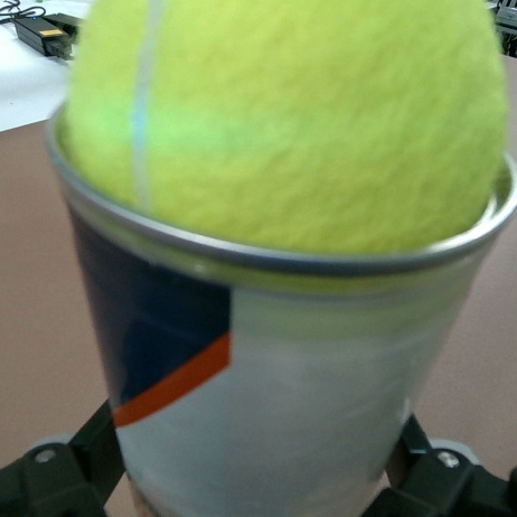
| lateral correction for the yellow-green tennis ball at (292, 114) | right |
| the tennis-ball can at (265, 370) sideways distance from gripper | 0.7 centimeters to the right |
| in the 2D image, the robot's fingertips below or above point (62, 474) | above |
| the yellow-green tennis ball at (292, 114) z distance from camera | 6.2 centimeters |
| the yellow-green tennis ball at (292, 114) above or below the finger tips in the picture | above |
